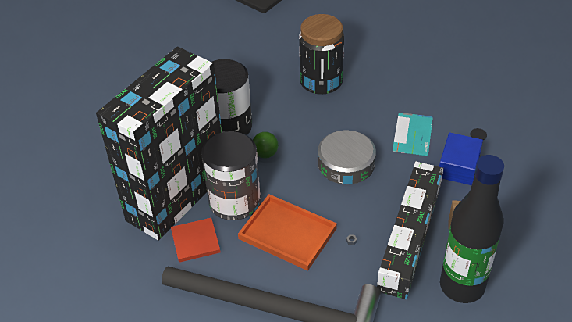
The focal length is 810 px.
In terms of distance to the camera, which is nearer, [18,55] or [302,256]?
[302,256]

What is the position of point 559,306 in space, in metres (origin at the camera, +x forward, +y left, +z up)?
(1.035, -0.352, -0.187)

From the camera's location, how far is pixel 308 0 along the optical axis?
149.4 centimetres

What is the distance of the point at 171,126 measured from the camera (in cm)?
103.3

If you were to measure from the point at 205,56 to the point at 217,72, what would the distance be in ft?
0.673

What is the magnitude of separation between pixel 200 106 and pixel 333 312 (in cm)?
31.6

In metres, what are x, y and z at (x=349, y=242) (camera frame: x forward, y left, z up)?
(1.107, -0.087, -0.111)

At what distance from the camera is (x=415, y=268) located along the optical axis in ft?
3.497

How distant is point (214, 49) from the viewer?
4.606ft

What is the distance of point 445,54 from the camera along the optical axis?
1.380 meters

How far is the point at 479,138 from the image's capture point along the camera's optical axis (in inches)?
48.81

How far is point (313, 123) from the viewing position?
4.184 ft

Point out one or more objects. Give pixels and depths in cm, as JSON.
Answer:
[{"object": "box", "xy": [161, 140], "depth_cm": 102.9}, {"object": "coin", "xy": [478, 134], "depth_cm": 124.7}, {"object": "jar", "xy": [321, 54], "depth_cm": 125.1}, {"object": "bottle", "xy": [474, 234], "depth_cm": 94.2}]

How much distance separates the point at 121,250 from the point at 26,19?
571 millimetres

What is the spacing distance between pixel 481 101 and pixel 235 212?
450mm

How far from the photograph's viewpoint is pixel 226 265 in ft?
3.592

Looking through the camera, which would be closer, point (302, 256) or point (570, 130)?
point (302, 256)

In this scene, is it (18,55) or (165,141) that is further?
(18,55)
